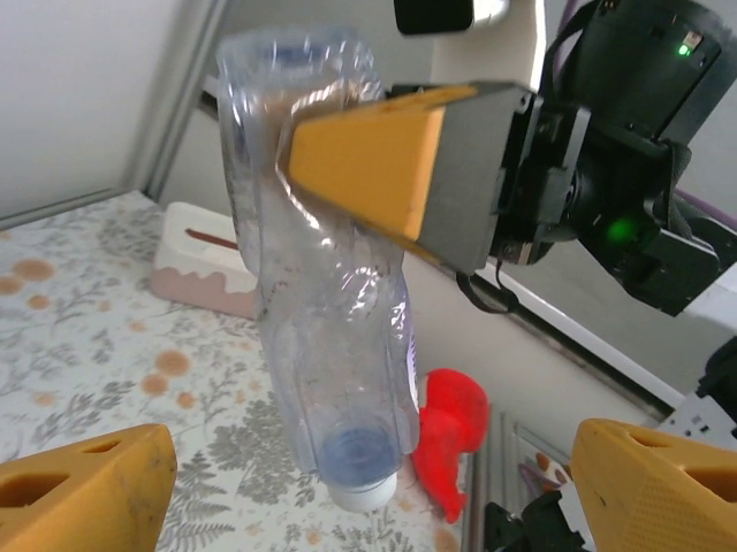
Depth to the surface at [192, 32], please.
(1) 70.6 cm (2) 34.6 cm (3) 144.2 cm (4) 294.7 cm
(1)
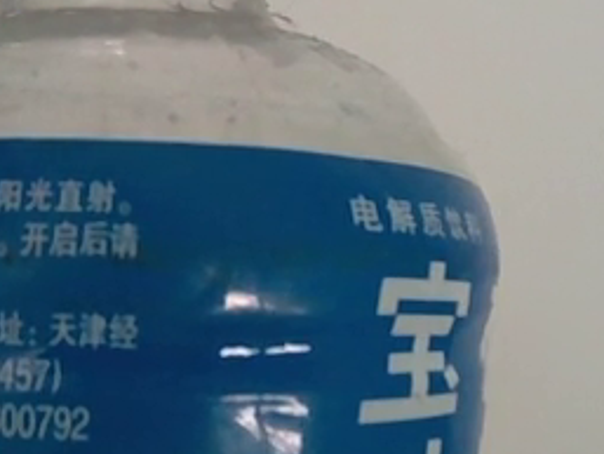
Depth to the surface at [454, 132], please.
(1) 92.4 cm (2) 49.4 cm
(2)
